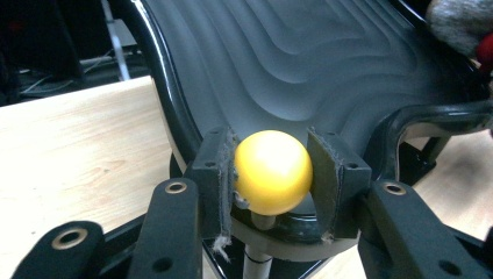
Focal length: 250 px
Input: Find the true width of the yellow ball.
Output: 1.1 inches.
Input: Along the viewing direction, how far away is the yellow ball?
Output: 3.4 inches.
